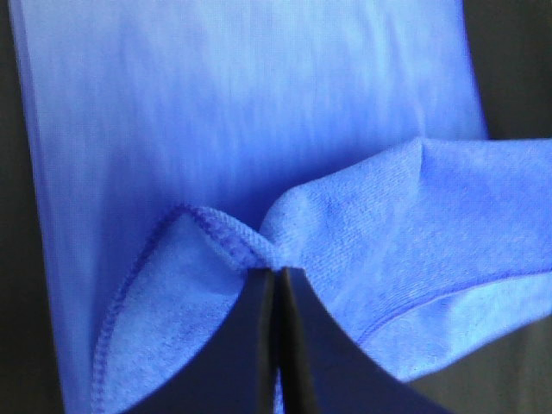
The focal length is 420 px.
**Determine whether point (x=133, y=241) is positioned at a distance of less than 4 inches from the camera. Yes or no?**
No.

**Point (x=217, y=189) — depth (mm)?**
From the lens, point (x=217, y=189) is about 241 millimeters away.

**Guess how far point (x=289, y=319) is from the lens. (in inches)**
In camera coordinates, point (x=289, y=319) has a depth of 3.6 inches.

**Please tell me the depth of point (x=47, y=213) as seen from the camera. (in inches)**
Measured from the camera, point (x=47, y=213) is 7.9 inches away.

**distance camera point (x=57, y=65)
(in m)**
Point (x=57, y=65) lies at roughly 0.212 meters from the camera.

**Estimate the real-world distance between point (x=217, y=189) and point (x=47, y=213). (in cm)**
The vector from point (x=217, y=189) to point (x=47, y=213) has a length of 8.5 centimeters.

